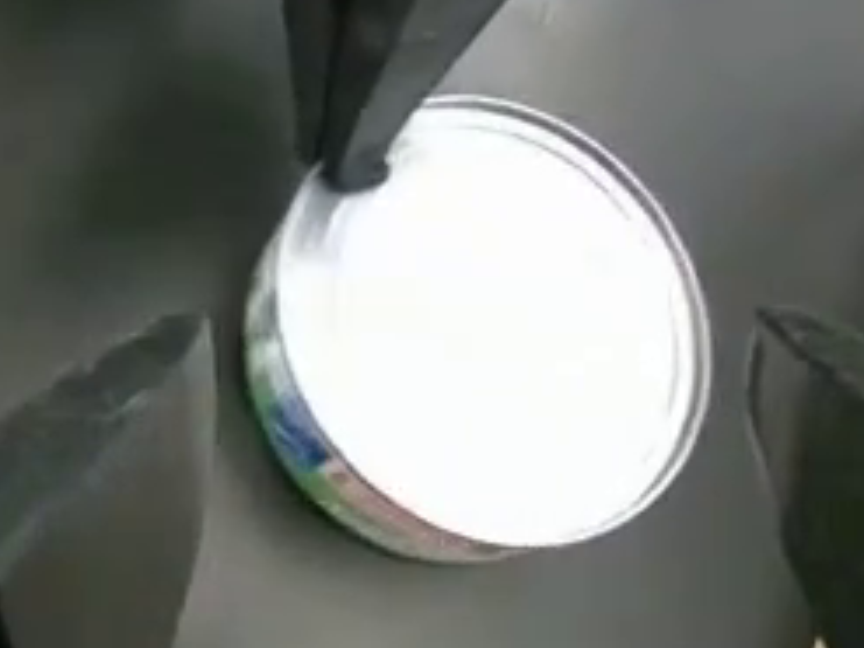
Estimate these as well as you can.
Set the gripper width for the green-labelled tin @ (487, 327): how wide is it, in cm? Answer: It's about 9.2 centimeters across.
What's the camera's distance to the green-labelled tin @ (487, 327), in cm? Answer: I'd estimate 21.3 centimeters.
